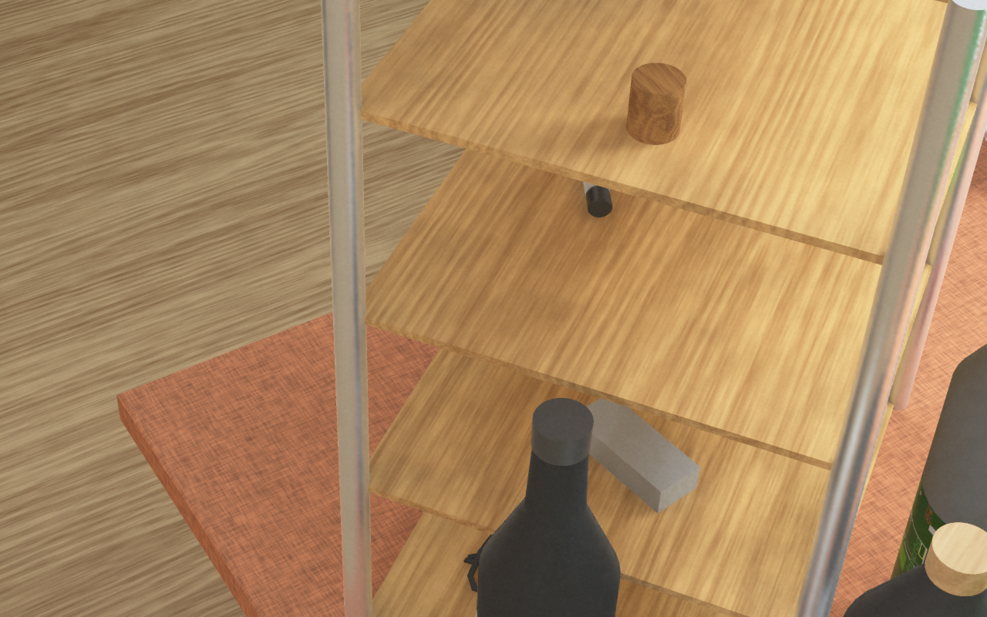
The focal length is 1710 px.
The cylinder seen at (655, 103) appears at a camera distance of 80.1 cm.
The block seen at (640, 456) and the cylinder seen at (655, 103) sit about 28.1 cm from each other.
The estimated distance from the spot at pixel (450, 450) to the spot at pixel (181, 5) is 194.8 cm.
